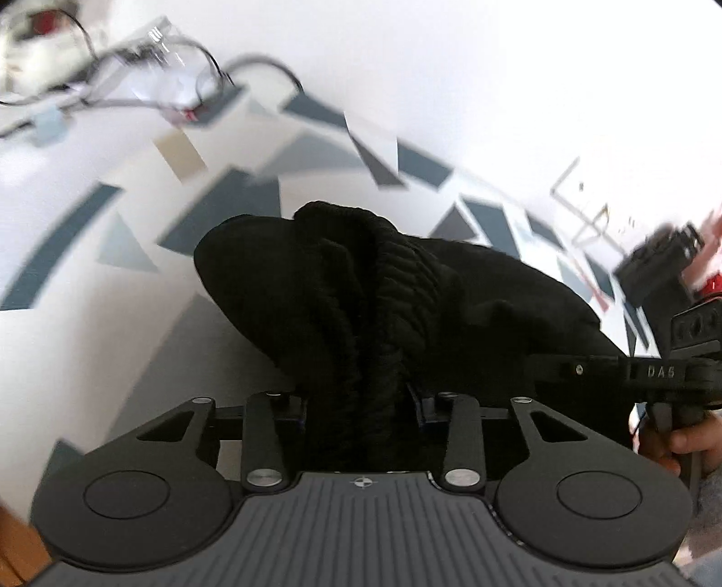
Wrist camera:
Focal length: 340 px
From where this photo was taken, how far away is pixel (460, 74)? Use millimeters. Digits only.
447
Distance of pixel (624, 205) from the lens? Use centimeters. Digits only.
54.0
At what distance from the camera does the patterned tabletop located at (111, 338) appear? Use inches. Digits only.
6.9
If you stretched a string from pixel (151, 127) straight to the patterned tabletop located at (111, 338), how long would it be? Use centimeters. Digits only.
25.9
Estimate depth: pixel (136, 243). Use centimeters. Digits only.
22.2
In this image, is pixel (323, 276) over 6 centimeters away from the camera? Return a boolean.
true
